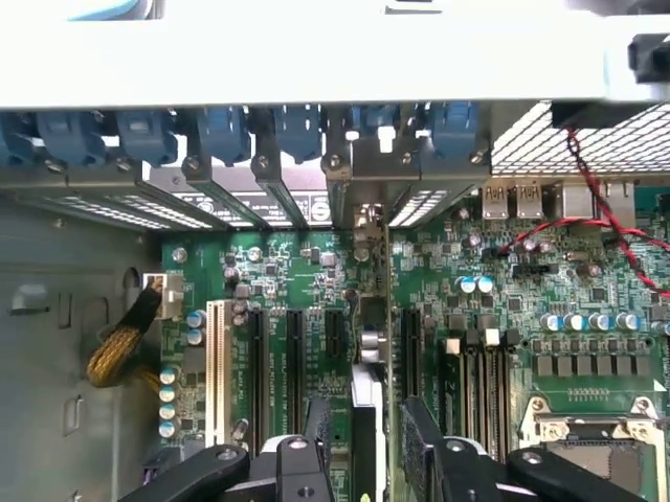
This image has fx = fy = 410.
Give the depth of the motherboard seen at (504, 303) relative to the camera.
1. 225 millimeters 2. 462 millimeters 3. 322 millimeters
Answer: 1.
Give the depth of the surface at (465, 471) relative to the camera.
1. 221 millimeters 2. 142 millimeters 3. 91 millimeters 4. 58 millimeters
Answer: 3.
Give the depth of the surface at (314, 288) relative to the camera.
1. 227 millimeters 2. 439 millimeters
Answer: 1.
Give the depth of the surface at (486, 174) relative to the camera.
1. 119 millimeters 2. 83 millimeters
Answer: 1.
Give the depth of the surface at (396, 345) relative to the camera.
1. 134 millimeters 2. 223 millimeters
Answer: 2.
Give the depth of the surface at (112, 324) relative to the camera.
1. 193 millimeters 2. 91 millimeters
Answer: 1.
